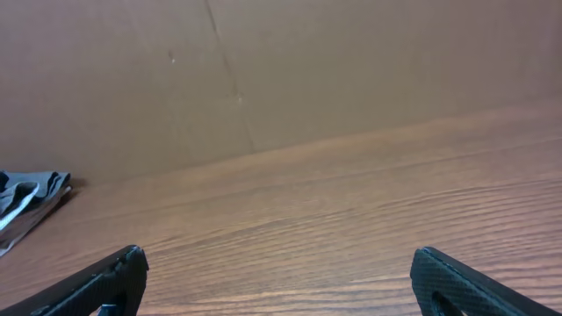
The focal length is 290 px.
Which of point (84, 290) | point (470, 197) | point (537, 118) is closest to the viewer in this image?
point (84, 290)

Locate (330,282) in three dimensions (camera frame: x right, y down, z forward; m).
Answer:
(0.055, 0.132, 0.299)

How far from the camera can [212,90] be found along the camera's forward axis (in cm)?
58.4

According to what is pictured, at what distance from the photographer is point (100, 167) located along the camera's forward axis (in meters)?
0.676

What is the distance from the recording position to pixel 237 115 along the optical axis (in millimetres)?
608

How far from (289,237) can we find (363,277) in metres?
0.111

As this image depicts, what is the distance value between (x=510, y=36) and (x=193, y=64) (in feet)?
1.973

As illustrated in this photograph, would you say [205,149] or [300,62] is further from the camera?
[205,149]

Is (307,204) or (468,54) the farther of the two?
(468,54)

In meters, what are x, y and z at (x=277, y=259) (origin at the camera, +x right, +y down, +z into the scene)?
(-0.001, 0.125, 0.345)

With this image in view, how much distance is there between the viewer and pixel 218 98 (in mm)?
592

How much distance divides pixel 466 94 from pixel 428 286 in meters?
0.619

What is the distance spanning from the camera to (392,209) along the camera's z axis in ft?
1.237

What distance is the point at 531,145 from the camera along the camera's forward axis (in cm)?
43.2

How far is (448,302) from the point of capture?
0.256ft

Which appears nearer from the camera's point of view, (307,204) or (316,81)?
(307,204)

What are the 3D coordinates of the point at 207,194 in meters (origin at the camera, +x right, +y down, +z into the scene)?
(-0.132, 0.070, 0.531)

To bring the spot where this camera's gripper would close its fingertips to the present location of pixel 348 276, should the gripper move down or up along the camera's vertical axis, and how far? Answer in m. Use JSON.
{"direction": "down", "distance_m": 0.092}

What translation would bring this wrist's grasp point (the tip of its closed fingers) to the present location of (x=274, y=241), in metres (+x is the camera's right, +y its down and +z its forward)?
(-0.005, 0.077, 0.279)

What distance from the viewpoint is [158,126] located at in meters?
0.623

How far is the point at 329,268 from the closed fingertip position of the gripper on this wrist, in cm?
24.5

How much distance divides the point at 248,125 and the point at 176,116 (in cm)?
15.6

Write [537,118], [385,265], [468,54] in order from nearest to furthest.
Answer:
[385,265]
[537,118]
[468,54]

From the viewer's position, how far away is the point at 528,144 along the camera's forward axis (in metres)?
0.437

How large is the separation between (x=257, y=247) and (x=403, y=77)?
1.425 ft

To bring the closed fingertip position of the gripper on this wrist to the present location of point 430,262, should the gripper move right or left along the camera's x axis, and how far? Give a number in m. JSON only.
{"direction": "right", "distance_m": 0.045}

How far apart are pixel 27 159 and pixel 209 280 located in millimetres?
625
